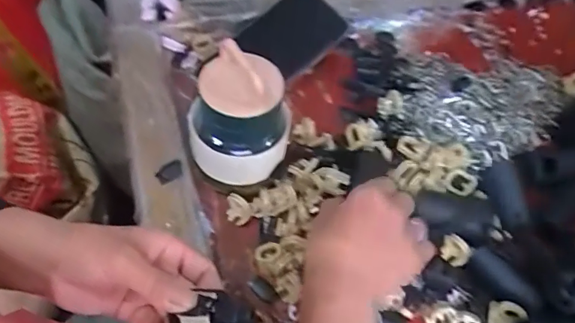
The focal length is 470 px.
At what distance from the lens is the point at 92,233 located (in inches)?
11.97

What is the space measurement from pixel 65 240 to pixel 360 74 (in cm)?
32.7

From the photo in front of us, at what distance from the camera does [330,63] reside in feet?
1.686

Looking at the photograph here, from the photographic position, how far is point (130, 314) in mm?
319

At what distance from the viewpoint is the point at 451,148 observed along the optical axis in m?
0.421

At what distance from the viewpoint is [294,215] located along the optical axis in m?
0.390

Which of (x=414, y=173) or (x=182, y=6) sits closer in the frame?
(x=414, y=173)

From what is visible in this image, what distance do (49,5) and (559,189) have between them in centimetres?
72.6

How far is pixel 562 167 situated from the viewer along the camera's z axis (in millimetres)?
435

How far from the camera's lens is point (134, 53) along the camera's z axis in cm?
46.9

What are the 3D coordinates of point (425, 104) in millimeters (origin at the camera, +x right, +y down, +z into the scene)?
(137, -57, 471)

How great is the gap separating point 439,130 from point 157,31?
302 mm

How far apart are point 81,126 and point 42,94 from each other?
6.36 inches

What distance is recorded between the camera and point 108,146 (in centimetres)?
85.8

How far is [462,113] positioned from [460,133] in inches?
0.86

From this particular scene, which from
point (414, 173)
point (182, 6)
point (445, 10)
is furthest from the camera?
point (445, 10)

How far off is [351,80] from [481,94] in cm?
13.4

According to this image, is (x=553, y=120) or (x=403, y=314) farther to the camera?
(x=553, y=120)

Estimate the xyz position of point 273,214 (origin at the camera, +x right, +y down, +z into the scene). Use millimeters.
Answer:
(-12, 45, 406)

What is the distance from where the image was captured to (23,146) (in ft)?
2.629

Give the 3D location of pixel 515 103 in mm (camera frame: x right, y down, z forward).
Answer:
(237, -60, 493)

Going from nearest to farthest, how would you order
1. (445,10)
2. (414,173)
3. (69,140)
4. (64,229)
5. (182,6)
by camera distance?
1. (64,229)
2. (414,173)
3. (182,6)
4. (445,10)
5. (69,140)

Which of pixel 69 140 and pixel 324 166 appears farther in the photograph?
pixel 69 140
